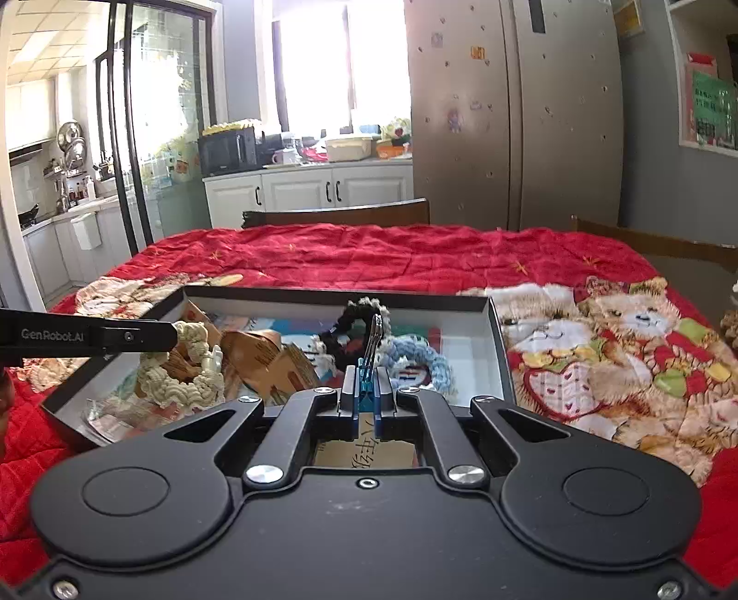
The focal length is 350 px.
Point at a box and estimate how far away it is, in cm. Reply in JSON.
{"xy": [462, 323], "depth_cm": 28.7}
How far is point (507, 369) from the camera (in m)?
0.195
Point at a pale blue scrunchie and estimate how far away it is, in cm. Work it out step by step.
Position in the image: (416, 351)
Edges: (382, 344), (452, 375)
Size in the image = √((452 − 382)² + (375 − 344)²) = 77 px
True size ≈ 5.5 cm
Depth = focal length × true size / size in the image = 350 × 5.5 / 77 = 25.0 cm
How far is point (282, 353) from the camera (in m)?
0.202
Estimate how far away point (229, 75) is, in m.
1.981
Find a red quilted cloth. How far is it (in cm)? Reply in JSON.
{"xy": [424, 259], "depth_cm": 46.6}
